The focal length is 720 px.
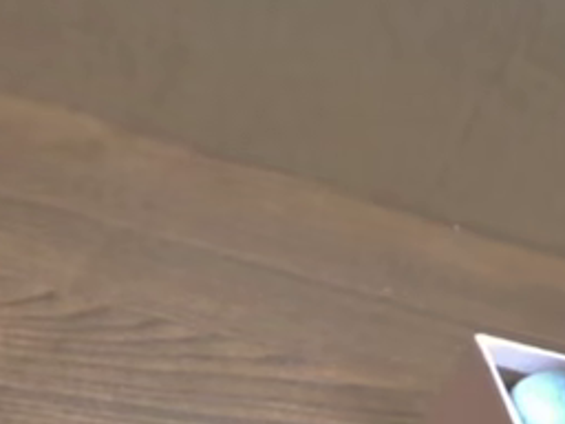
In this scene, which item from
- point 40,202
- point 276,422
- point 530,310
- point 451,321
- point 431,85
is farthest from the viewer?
point 431,85

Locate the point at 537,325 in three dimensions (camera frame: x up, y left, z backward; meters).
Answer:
(-0.086, -0.188, -0.552)

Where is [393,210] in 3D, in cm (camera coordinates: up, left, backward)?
(0.0, -9.5, -64.6)

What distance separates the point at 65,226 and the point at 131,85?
186mm

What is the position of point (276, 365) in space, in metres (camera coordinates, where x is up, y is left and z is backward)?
(-0.086, 0.004, -0.401)

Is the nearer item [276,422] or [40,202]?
[276,422]

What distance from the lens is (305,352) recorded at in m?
0.42

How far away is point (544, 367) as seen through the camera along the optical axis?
298mm

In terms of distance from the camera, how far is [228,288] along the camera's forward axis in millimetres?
451

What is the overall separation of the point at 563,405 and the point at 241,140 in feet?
1.31

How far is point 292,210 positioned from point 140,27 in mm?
188

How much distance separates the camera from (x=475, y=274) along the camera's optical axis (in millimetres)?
590

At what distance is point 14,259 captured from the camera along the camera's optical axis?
15.63 inches

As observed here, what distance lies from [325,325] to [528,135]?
0.943 feet

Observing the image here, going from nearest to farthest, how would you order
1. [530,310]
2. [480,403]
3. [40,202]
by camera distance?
[480,403]
[40,202]
[530,310]

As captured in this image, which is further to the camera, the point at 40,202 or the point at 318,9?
the point at 318,9

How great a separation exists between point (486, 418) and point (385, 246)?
0.31 m

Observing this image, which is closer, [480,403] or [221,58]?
[480,403]

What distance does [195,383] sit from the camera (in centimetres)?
36.3

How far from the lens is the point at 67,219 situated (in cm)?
45.4

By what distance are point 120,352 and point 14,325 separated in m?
0.06

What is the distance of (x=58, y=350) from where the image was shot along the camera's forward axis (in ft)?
1.14

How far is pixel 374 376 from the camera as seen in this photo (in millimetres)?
425
